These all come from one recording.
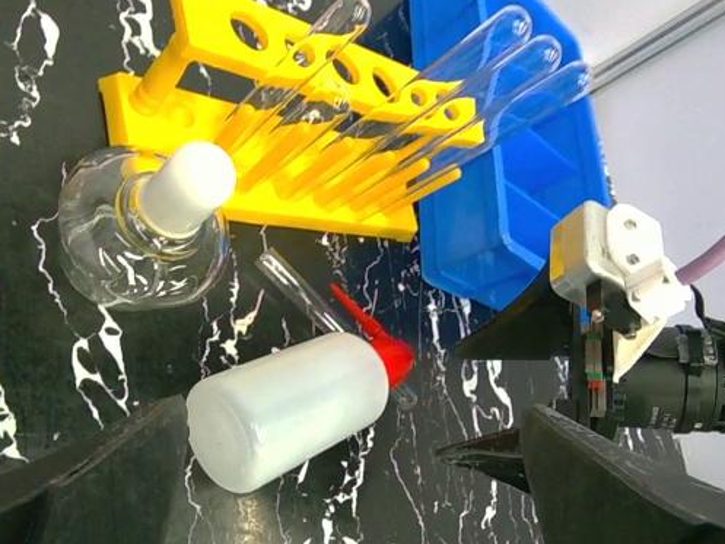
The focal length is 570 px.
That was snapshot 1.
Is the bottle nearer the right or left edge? Left
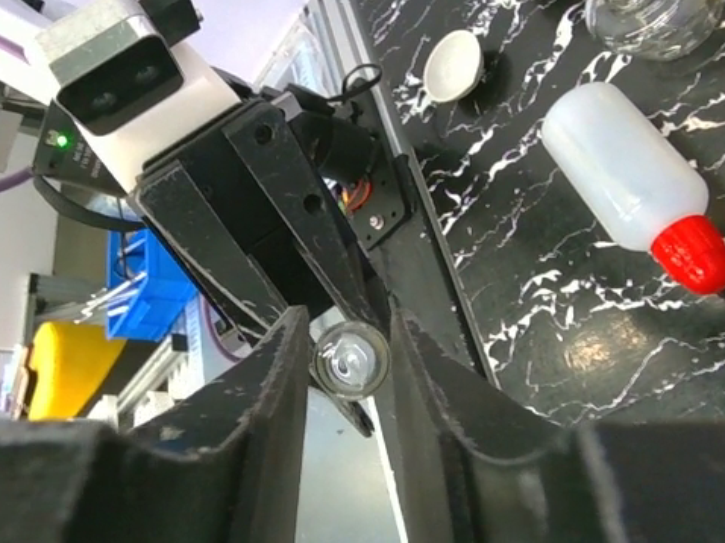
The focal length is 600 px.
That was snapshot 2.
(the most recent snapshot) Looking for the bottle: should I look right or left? Right
